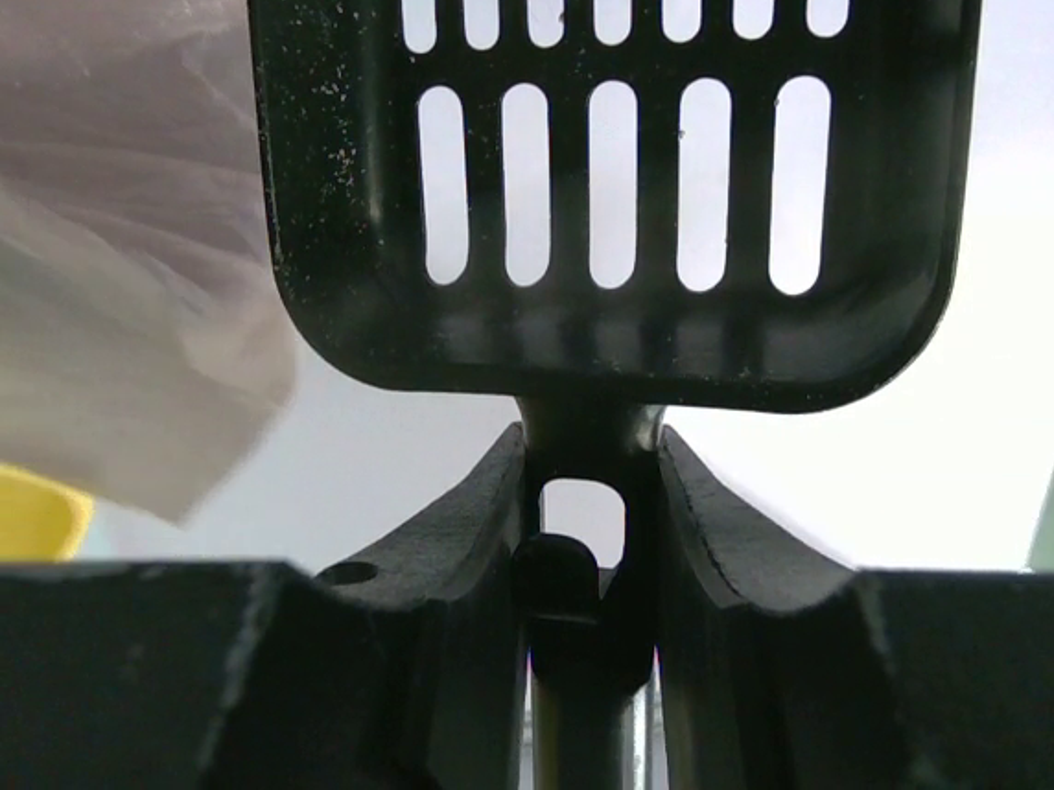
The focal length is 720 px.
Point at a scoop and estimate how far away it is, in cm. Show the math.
Location: (608, 146)
Endpoints: (316, 348), (920, 348)
Apparent span = 920 − 316 = 604 px
Real span ≈ 9.5 cm
Distance from the camera = focal length × real span / apparent span = 720 × 9.5 / 604 = 11.3 cm
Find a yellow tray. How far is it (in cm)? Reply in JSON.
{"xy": [37, 514], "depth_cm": 30.2}
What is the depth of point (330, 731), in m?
0.044
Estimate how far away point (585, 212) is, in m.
0.127
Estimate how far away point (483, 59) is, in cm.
12.5
